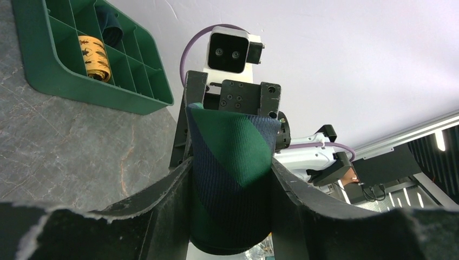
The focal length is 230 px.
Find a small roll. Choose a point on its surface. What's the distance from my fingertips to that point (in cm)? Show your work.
Where the fingertips would meet: at (230, 160), depth ≈ 14.9 cm
Small roll: at (93, 50), depth ≈ 42.5 cm
Forward = object depth - fingertip depth = 42.5 - 14.9 = 27.6 cm
Right of the fingertips ≈ -25.5 cm
Down from the fingertips ≈ -16.6 cm
Distance = sqrt(forward^2 + right^2 + down^2) = sqrt(27.6^2 + (-25.5)^2 + (-16.6)^2) = 41.1 cm
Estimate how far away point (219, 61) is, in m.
0.26
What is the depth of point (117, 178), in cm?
45.6
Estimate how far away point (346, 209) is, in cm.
6.6
